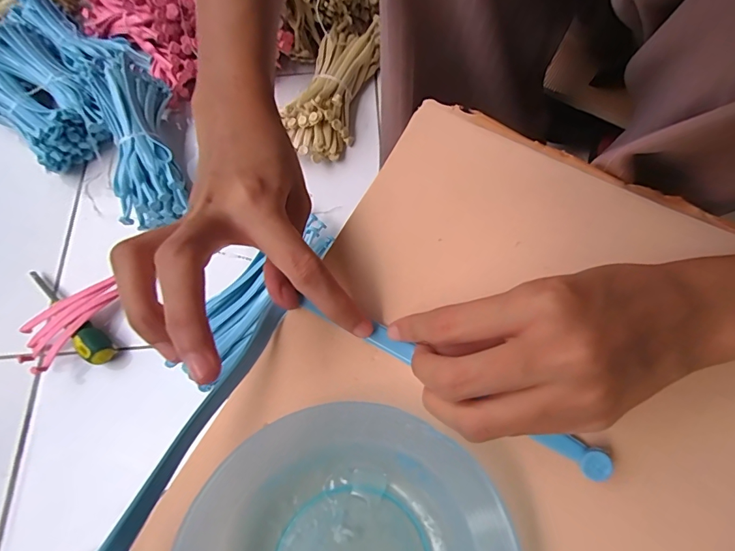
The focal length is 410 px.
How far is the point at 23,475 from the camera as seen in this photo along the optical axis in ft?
1.447

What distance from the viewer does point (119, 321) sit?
0.509 meters

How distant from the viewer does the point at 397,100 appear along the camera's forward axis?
29.4 cm

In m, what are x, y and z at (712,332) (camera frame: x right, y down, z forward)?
(0.140, 0.023, 0.154)

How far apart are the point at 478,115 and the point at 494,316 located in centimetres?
14.9

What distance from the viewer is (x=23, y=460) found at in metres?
0.449

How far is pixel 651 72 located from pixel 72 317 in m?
0.560

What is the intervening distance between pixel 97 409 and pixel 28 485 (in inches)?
3.62

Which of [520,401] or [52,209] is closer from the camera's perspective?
[520,401]

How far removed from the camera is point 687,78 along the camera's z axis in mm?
181

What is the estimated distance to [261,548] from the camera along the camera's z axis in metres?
0.171

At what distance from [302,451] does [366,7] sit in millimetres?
654

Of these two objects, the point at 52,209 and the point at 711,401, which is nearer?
the point at 711,401

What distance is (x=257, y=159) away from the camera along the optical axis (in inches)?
8.09

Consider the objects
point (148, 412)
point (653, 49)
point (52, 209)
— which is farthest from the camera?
point (52, 209)

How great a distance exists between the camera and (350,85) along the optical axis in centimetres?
57.8

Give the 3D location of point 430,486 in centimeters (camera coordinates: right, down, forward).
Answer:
(2.7, 8.9, 16.6)

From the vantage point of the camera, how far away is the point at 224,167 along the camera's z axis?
0.676 feet

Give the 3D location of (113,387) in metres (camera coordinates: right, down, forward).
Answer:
(-0.307, 0.139, 0.524)

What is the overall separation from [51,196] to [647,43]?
45.10 inches

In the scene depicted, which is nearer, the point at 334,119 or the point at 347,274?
the point at 347,274

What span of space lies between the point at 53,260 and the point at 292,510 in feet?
3.600

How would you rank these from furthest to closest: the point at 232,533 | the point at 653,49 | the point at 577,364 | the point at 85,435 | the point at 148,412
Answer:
the point at 148,412, the point at 85,435, the point at 653,49, the point at 232,533, the point at 577,364
